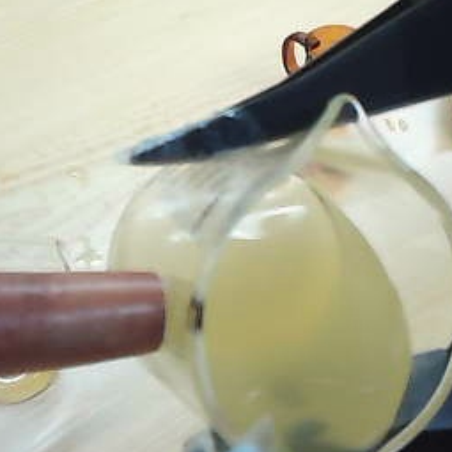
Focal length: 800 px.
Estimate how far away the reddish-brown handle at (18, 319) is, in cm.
12.8
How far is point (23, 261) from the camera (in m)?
0.454
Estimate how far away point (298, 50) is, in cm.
57.4
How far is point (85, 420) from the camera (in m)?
0.398
